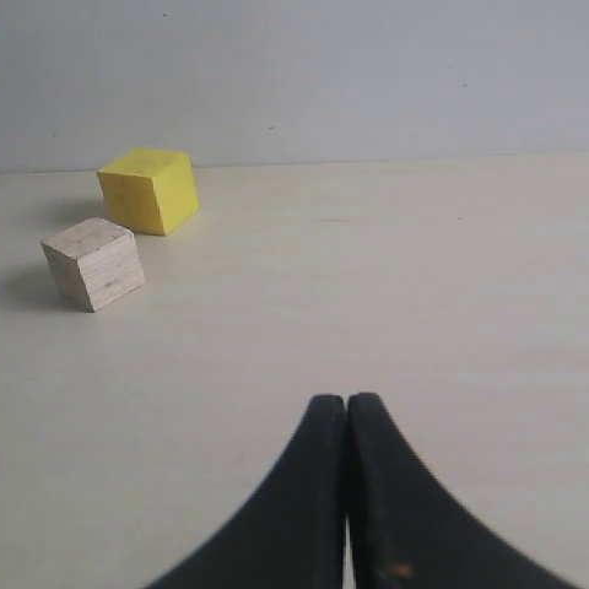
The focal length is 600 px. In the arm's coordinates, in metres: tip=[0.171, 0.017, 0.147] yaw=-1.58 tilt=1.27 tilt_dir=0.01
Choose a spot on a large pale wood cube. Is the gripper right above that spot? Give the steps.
Large pale wood cube: at (92, 257)
Going straight down, the gripper lands: below the picture
Gap right in the picture ~ -0.192 m
Gap up in the picture ~ 0.294 m
Picture right, in the arm's axes = (cos(yaw), sin(yaw)) = (cos(-1.58), sin(-1.58)) = (-0.009, -1.000)
Picture up, in the arm's axes = (-sin(yaw), cos(yaw)) = (1.000, -0.009)
Move = gap right * picture right + gap up * picture up = -0.192 * (-0.009, -1.000) + 0.294 * (1.000, -0.009) = (0.296, 0.189) m
Goal = tip + move = (0.171, 0.017) + (0.296, 0.189) = (0.467, 0.206) m
Length of the move = sqrt(0.296**2 + 0.189**2) = 0.351 m
Lined up (within 0.02 m)? 0.351 >= 0.02, so no
